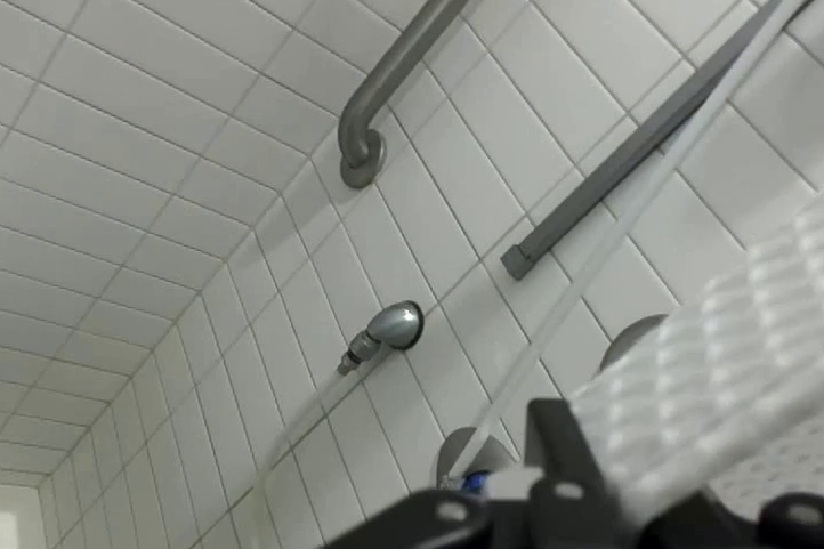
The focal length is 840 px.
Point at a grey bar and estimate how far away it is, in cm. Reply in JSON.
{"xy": [519, 258], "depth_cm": 94.2}
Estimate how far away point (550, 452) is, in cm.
14.6
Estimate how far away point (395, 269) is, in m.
1.121
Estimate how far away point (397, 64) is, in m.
1.118
